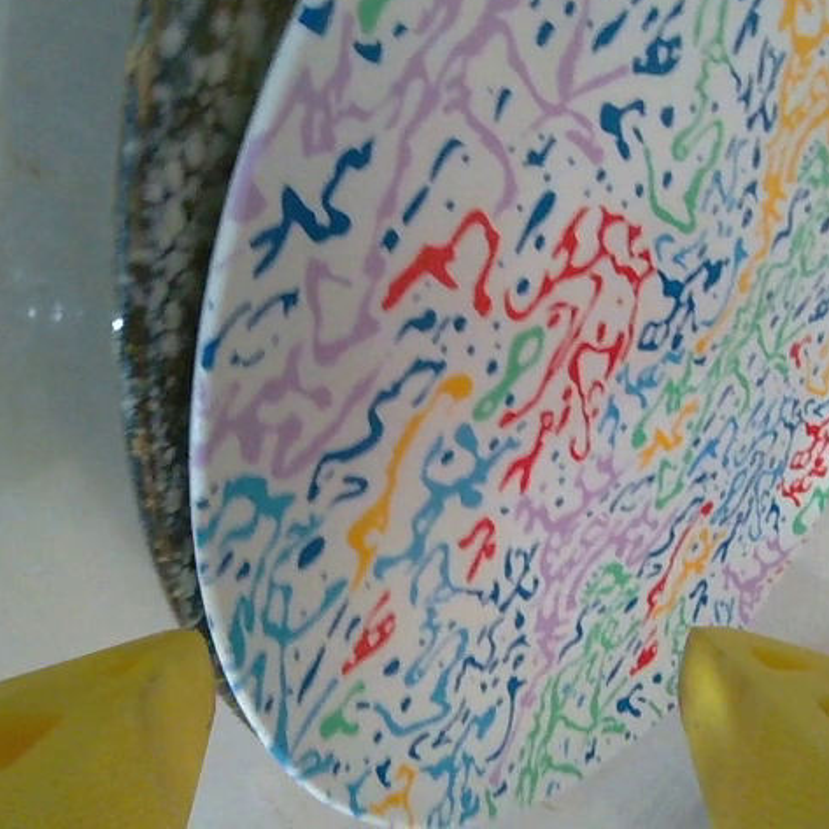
**How far forward is the floral plate at pixel (573, 391), measured from the fingertips along where the gripper points in inches? Just the number.**
2.3

**how to center the jaws on the floral plate at pixel (573, 391)? left or right, up or down, how much
Report lengths in inches. Just the number. Use signs: + is right and down.**
[+1.0, -0.6]

